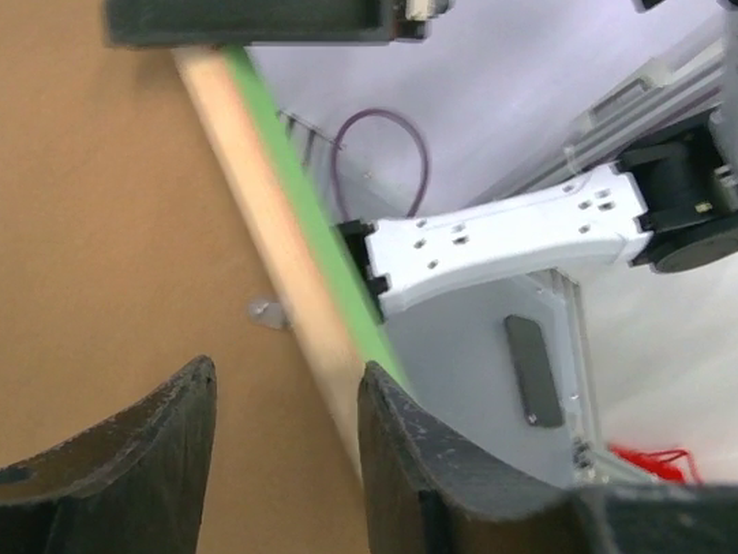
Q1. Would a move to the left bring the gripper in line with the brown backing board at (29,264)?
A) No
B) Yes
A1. B)

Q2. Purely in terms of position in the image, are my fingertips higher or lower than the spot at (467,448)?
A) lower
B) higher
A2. B)

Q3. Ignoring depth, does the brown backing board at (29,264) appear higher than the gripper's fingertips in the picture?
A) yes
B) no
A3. A)

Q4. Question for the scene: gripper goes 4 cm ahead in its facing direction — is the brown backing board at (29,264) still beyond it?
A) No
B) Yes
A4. B)

